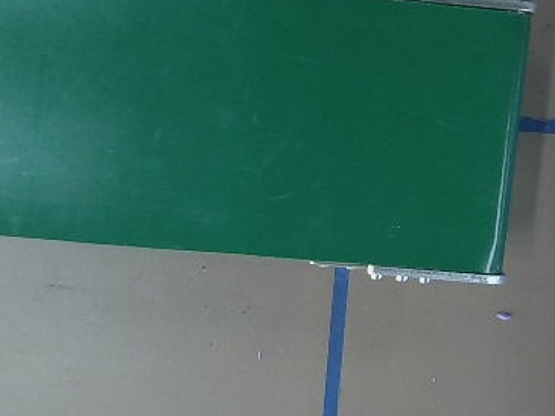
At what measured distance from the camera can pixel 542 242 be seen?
46.5cm

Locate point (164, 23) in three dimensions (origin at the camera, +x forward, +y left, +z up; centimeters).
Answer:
(38.9, 6.1, 10.1)

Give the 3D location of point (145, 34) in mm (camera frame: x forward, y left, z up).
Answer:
(390, 72, 95)

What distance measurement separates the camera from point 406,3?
0.382 meters

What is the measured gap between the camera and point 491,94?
0.387m

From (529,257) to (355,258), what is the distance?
5.73 inches

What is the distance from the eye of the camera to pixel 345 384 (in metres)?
0.483

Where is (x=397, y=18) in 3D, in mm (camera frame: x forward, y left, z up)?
(383, -66, 104)

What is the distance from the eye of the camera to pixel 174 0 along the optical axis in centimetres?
38.7

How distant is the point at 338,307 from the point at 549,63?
0.215 meters

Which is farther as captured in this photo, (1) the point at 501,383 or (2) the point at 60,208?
(1) the point at 501,383

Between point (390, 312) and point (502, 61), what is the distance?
185mm

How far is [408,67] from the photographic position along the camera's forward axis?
386 mm

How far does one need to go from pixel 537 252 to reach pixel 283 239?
186mm

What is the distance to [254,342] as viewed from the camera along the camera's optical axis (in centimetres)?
48.1

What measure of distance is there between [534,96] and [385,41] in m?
0.131

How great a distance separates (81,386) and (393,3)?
32.3cm

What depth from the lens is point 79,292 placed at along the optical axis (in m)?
0.481

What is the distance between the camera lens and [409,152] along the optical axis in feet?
1.284

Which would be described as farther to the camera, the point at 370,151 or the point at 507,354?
the point at 507,354

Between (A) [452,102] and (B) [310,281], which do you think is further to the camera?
(B) [310,281]
